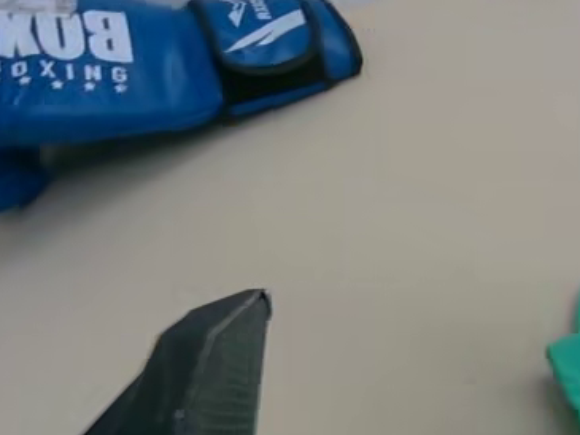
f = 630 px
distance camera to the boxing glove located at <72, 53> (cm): 36.3
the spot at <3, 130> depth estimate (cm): 33.5
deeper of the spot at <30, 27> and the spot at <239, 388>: spot at <30, 27>
